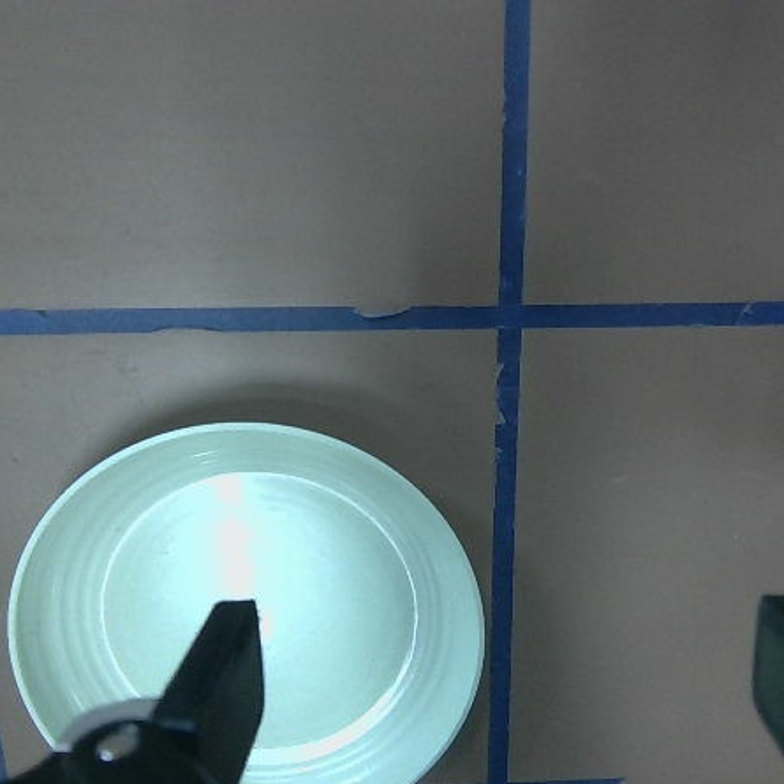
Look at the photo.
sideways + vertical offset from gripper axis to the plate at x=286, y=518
8.4 cm to the left / 4.3 cm down

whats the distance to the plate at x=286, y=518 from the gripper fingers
20.9 cm

